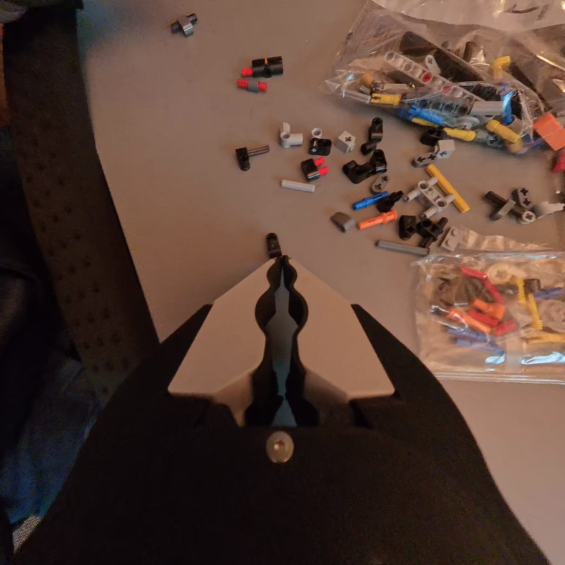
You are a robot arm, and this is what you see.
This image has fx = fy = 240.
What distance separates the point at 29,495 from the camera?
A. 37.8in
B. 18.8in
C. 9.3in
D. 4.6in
C

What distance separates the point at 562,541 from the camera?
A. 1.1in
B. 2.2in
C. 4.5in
C

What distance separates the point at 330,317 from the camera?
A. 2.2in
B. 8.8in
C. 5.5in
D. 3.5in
D

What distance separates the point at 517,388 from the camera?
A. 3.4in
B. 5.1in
B

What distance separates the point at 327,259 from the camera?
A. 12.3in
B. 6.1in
B

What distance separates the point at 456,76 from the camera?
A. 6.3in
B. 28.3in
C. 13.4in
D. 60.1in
A

